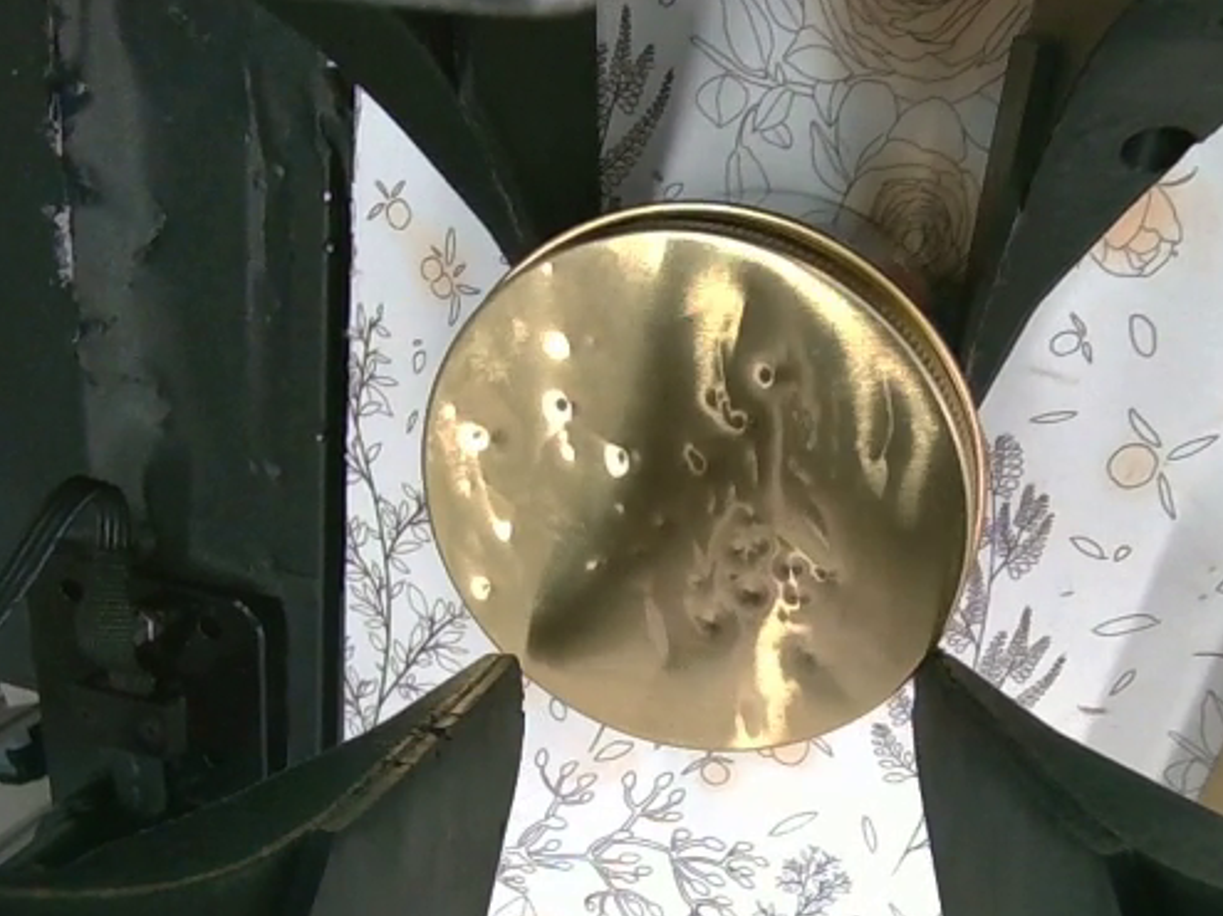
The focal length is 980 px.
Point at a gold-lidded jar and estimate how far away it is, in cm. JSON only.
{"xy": [704, 439], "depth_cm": 13.5}
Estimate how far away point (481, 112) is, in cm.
13.2
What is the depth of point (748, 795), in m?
0.239
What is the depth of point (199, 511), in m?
0.243
